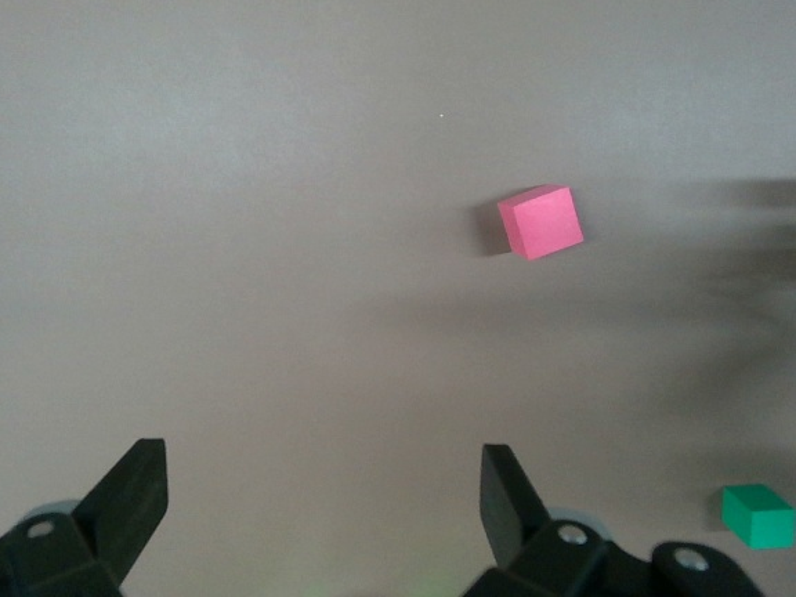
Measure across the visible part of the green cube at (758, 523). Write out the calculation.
Actual size ~ 7.2 cm
Opposite edges: (758, 484), (758, 547)
Size in the image = 547 - 484 = 63 px
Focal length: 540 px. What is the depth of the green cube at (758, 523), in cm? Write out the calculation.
Distance = focal length * actual size / size in the image = 540 * 7.2 / 63 = 61.7 cm
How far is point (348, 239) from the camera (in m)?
0.605
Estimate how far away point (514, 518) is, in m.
0.117
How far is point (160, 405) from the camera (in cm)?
64.4
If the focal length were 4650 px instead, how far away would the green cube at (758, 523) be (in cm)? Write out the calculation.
Distance = focal length * actual size / size in the image = 4650 * 7.2 / 63 = 531.4 cm
